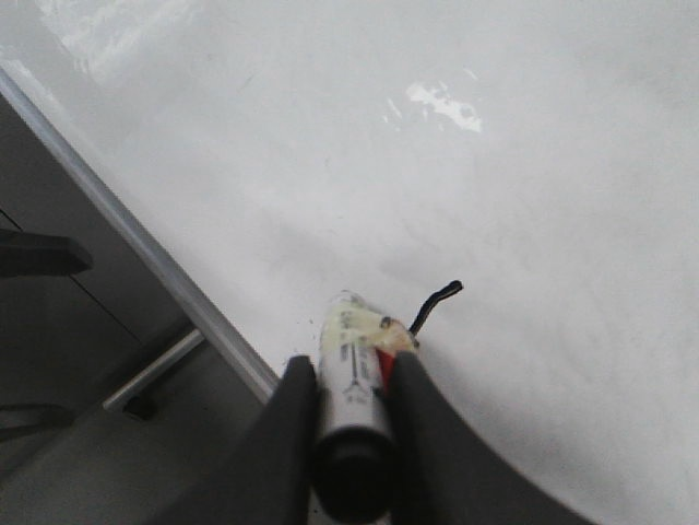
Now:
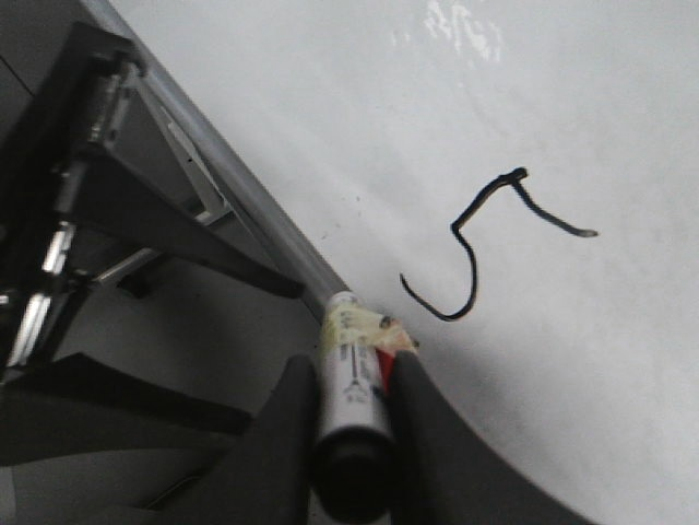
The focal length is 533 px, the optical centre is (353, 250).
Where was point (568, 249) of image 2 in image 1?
[518, 361]
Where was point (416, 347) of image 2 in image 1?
hidden
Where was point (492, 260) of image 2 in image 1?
[448, 377]
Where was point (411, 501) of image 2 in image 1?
on the gripper
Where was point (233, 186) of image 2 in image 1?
[195, 318]
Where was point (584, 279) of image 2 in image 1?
[540, 391]
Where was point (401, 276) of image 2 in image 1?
hidden
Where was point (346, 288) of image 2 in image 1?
hidden
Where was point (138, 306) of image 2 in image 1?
[146, 428]
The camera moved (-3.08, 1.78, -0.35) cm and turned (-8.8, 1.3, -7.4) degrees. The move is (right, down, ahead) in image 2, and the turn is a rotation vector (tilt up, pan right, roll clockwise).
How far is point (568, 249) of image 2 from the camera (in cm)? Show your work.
In image 1: (518, 361)
Lens distortion: small
Without the rotation = (518, 361) rotated by (8.8, -1.3, 7.4) degrees = (491, 296)
Parallax in x = 491 - 568 = -77 px
Pixels from centre = 491 - 353 = 138 px
Depth = (focal length * move right - pixels from centre * move ahead) / parallax = (533 * (-3.08) - 138 * (-0.35)) / (-77) = (-1641.64 - (-48.3)) / (-77) = -1593.34 / (-77) = 20.7 cm
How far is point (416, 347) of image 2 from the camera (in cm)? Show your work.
In image 1: hidden, so can't triangulate
Estimated depth: about 25.7 cm
